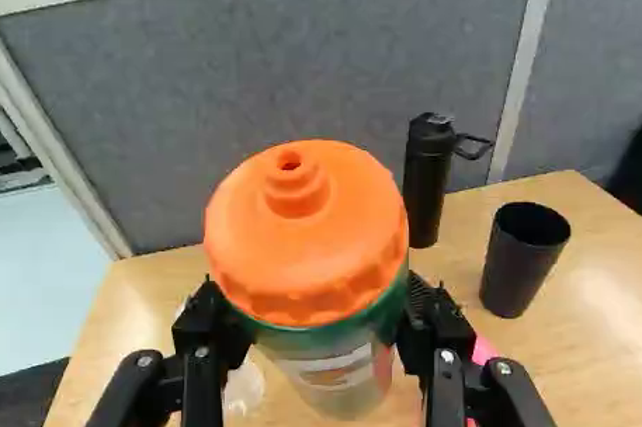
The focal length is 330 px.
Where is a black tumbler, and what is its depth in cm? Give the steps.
Position in the image: (502, 291)
Edge pixels: (486, 307), (543, 207)
Size in pixels = √((543 - 486)² + (307 - 207)²) = 115 px
Real size ≈ 17.1 cm
Depth = focal length · real size / size in pixels = 330 · 17.1 / 115 = 49.1 cm
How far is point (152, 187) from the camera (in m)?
0.638
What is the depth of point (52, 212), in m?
2.047
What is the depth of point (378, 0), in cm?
52.4
